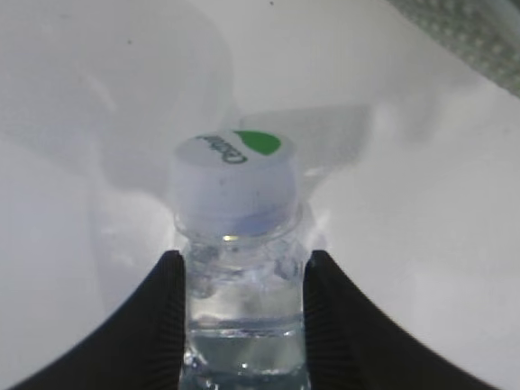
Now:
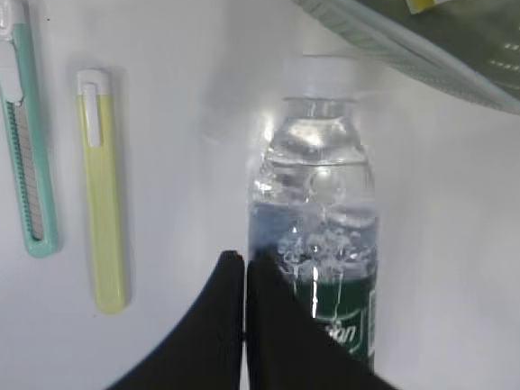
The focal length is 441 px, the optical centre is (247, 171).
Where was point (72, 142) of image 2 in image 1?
out of view
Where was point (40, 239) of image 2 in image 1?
out of view
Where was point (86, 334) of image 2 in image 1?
out of view
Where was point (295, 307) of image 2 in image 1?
on the gripper
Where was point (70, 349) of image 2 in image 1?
out of view
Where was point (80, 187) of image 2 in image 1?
out of view
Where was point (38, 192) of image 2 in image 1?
out of view
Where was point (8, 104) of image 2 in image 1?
out of view
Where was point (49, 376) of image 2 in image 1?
out of view
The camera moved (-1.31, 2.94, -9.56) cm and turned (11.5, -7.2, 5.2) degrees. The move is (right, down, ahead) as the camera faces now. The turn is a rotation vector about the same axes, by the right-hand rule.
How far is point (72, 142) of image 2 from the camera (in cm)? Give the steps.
In image 1: out of view, so can't triangulate
Depth ≈ 22.7 cm
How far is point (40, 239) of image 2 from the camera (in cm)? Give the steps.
In image 1: out of view, so can't triangulate
Depth ≈ 22.9 cm
